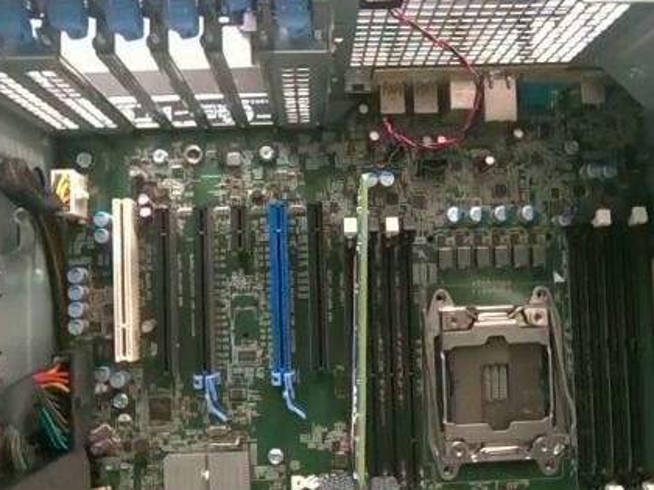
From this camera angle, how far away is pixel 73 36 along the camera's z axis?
0.757 ft

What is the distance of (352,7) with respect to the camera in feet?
0.800

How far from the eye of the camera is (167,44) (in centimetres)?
23.6

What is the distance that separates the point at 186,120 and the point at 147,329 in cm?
11.2

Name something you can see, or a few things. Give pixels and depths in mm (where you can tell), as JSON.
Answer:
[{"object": "ram", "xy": [363, 324]}, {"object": "bare square metal processor socket", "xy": [497, 377], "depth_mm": 333}]

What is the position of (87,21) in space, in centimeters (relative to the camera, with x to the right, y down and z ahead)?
(-8.8, -8.3, 22.9)

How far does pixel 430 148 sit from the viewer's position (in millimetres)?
342

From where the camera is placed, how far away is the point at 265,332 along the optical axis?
0.335 metres

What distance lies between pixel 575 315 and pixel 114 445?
0.263 m

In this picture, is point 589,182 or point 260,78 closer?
point 260,78

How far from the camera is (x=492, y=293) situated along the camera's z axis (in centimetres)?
33.9

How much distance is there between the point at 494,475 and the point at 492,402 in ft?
0.133

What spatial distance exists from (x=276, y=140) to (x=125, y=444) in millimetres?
185

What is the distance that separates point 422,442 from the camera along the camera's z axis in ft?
1.080

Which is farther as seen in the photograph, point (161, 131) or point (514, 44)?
point (161, 131)

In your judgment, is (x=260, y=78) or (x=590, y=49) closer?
(x=260, y=78)

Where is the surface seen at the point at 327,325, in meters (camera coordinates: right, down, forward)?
(0.000, 0.044, 0.334)

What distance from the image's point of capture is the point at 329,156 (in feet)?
1.130
